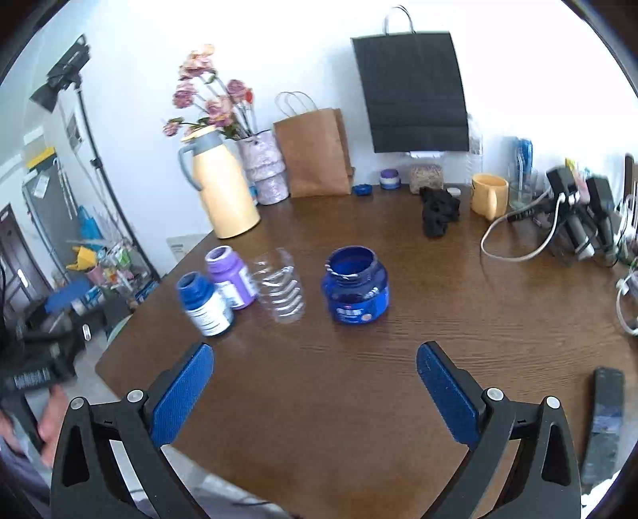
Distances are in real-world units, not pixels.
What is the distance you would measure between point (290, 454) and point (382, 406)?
110 mm

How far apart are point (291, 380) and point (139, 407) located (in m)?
0.241

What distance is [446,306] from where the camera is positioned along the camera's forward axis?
30.6cm

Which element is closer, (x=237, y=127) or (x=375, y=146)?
(x=375, y=146)

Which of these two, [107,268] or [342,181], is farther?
[107,268]

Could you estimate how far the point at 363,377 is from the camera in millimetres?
259

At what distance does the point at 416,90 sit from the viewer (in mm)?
425

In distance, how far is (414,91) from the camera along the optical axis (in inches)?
16.85

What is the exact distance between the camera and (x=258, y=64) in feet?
1.830

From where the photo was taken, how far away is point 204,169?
530 millimetres

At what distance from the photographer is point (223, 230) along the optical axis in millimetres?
632

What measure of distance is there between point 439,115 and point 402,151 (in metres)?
0.138

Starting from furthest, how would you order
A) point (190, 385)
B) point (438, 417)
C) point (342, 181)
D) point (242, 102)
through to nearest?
point (342, 181) > point (242, 102) > point (438, 417) > point (190, 385)

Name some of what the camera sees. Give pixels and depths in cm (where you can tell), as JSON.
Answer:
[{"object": "yellow thermos", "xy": [221, 186], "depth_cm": 56.7}, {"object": "wide blue jar", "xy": [355, 286], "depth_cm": 28.6}, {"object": "black remote", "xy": [604, 423]}]

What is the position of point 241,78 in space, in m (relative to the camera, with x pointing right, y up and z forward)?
(-0.250, 0.636, 0.601)

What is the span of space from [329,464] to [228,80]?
3.256 feet

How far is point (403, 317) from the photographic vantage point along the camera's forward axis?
313 millimetres

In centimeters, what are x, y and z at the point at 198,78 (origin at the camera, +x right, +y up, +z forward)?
(-38.1, 61.9, 54.2)
